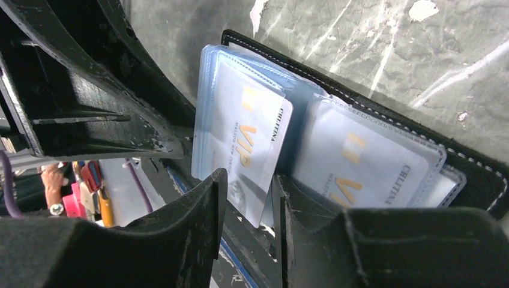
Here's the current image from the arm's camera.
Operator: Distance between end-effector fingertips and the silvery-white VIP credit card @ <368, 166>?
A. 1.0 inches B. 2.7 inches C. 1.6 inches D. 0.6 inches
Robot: B
